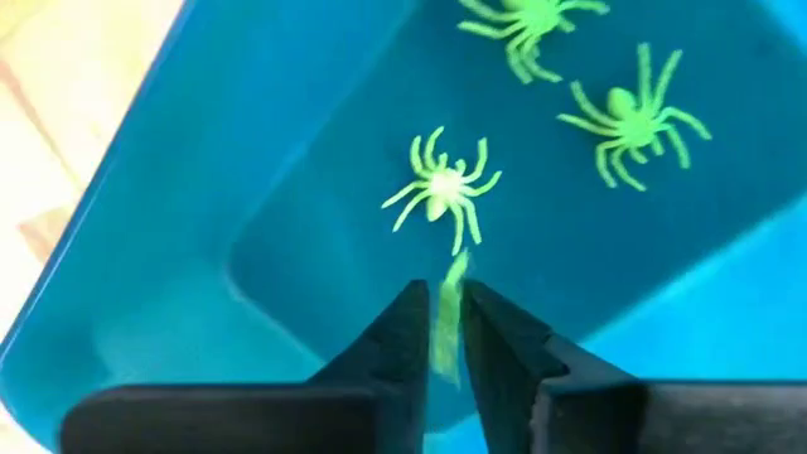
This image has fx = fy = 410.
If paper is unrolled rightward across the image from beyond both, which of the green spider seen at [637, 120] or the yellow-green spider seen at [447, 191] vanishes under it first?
the yellow-green spider
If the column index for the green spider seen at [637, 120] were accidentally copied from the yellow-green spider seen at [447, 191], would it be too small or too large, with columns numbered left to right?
too small
